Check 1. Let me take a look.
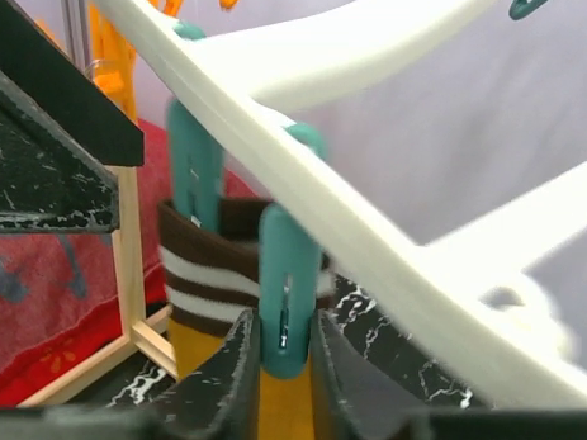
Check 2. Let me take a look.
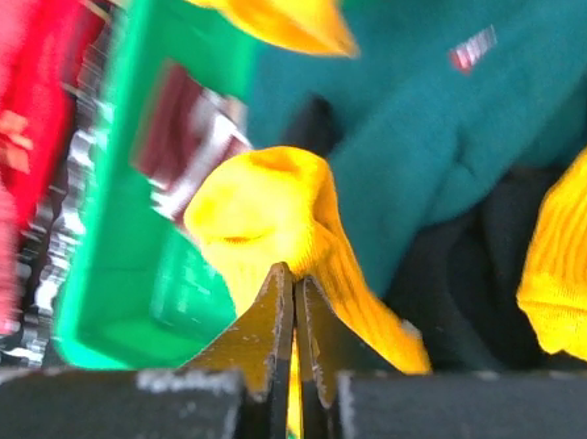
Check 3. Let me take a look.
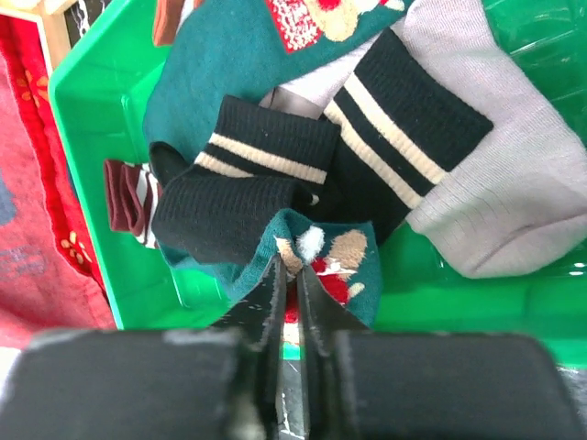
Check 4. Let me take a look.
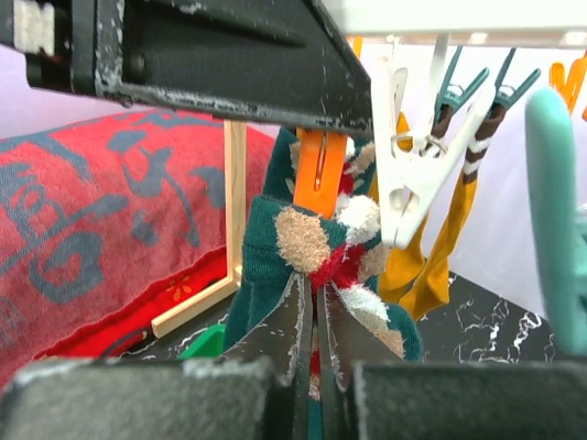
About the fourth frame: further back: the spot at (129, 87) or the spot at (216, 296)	The spot at (216, 296)
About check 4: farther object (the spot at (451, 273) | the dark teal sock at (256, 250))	The spot at (451, 273)
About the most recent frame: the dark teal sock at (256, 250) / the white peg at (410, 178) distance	53 mm
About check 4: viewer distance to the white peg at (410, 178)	131 mm
